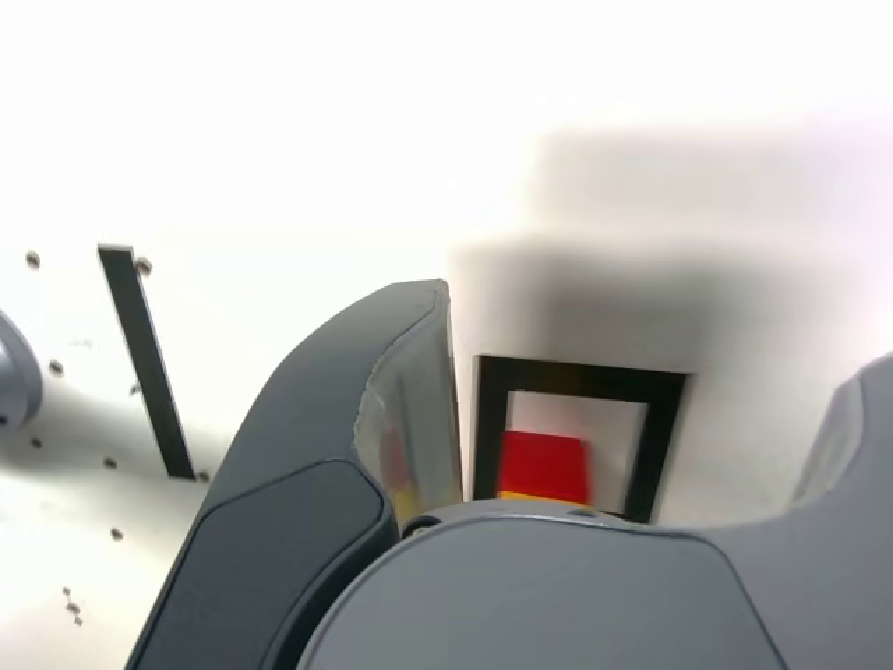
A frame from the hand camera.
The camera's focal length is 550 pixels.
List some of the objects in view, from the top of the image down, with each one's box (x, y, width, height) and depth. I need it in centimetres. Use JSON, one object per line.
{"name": "black strip", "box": [98, 246, 97, 234], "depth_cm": 27.5}
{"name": "black square frame", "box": [473, 356, 216, 167], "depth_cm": 26.1}
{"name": "black strip", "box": [473, 356, 39, 144], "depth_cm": 26.4}
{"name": "black strip", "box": [624, 375, 61, 147], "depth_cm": 26.1}
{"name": "red block", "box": [497, 431, 97, 74], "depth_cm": 25.8}

